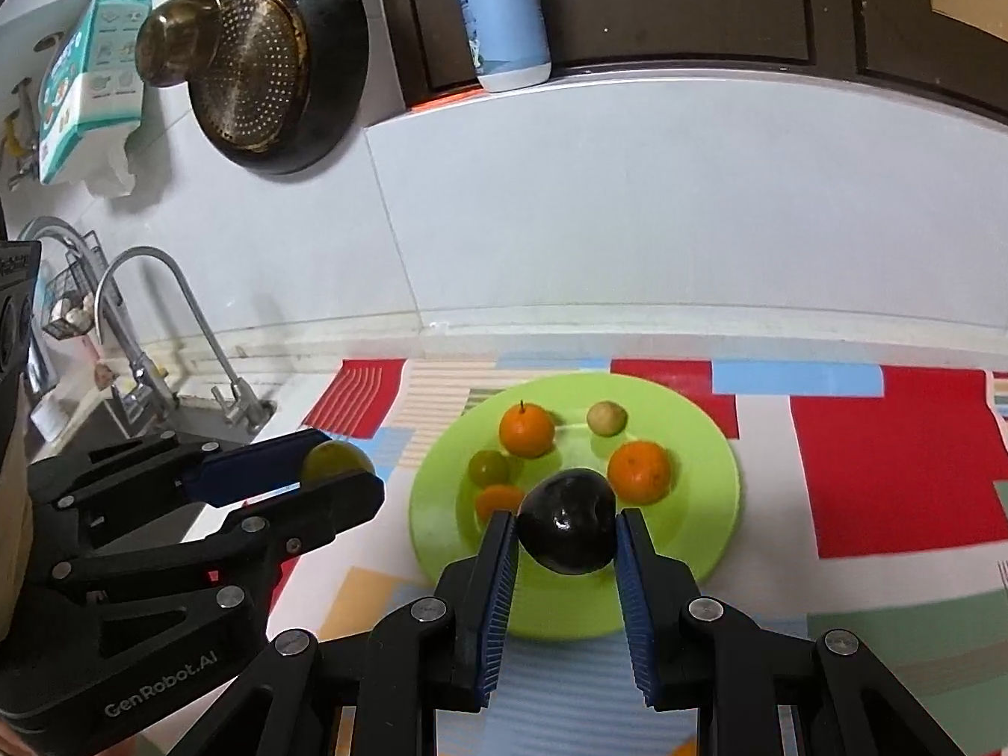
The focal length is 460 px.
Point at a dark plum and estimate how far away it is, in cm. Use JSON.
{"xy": [569, 530], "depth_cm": 10.8}
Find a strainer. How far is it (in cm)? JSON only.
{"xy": [281, 63], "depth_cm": 23.1}
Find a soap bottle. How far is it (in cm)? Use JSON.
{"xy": [502, 12], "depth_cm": 23.9}
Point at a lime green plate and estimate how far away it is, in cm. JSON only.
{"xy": [701, 527], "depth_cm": 25.5}
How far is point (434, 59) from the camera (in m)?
0.315
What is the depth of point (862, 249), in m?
0.292
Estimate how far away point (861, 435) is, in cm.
29.9
